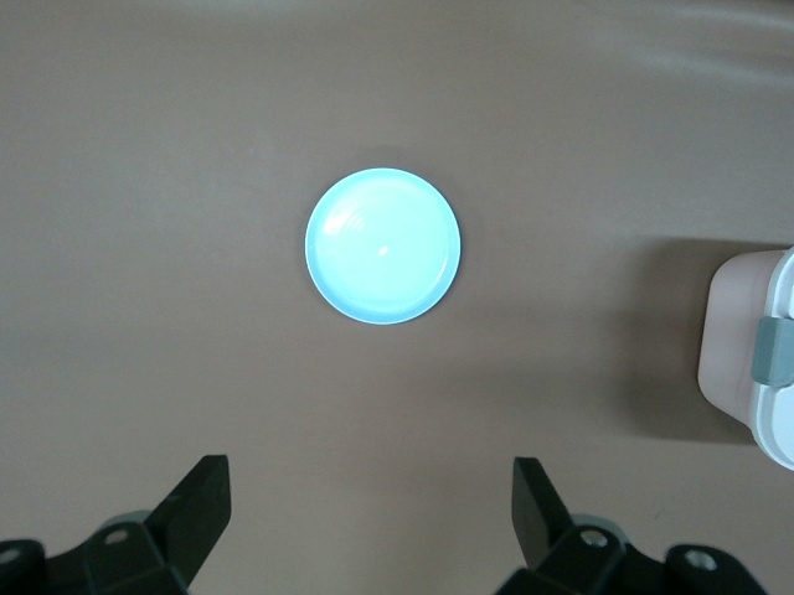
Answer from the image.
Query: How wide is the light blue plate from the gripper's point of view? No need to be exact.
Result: 188 mm
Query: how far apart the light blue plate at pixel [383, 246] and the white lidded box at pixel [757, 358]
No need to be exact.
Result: 406 mm
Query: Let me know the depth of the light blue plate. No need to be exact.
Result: 586 mm
